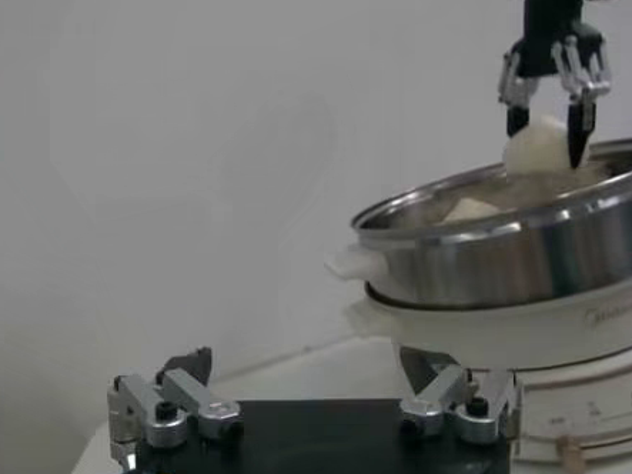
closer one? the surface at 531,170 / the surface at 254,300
The surface at 531,170.
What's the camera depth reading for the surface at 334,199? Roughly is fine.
75 centimeters.
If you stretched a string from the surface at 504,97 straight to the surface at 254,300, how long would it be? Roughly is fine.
45 centimeters.
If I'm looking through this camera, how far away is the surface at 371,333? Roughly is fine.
45 centimeters.
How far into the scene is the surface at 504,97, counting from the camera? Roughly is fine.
52 centimeters.
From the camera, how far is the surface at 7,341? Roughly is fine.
68 centimeters.
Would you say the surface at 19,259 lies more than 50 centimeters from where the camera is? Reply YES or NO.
YES.
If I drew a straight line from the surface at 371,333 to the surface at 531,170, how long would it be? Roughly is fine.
25 centimeters.
